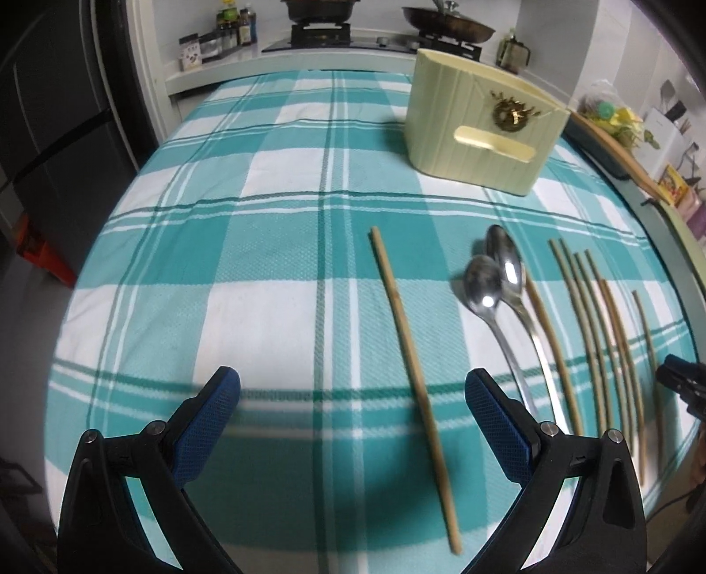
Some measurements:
<question>camera to the surface at (x=304, y=426) distance pls
Answer in cm.</question>
<answer>The surface at (x=304, y=426) appears at a camera distance of 13.2 cm.</answer>
<question>How far are the surface at (x=234, y=347) and the surface at (x=227, y=352) from each other? Answer in cm.</question>
<answer>The actual distance between the surface at (x=234, y=347) and the surface at (x=227, y=352) is close to 0.6 cm.</answer>
<question>30 cm: is the surface at (x=386, y=214) farther than that from the camera? Answer yes or no.</question>
<answer>No.</answer>
<question>Find the distance between the surface at (x=472, y=81) and the camera. Answer in cm.</question>
<answer>Measured from the camera, the surface at (x=472, y=81) is 16.7 cm away.</answer>
<question>How far is the surface at (x=401, y=203) from me, looking through this camera? Answer in cm.</question>
<answer>The estimated depth of the surface at (x=401, y=203) from the camera is 23.3 cm.</answer>
